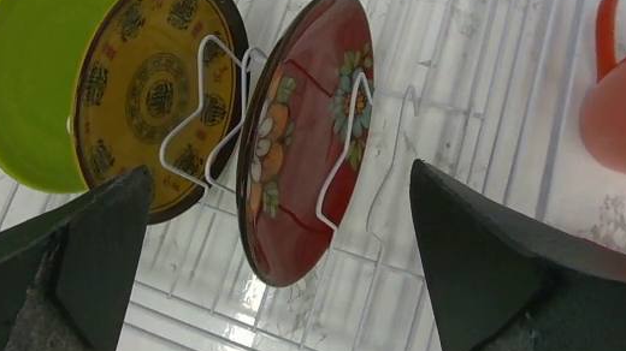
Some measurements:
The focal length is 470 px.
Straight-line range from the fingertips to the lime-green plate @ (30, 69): 18.2 centimeters.
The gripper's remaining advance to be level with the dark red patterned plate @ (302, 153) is 6.2 centimeters.
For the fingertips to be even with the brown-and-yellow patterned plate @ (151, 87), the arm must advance 10.8 centimeters.
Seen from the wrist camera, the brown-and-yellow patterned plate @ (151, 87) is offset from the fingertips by 7.5 centimeters to the left.
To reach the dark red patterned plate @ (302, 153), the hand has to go right.
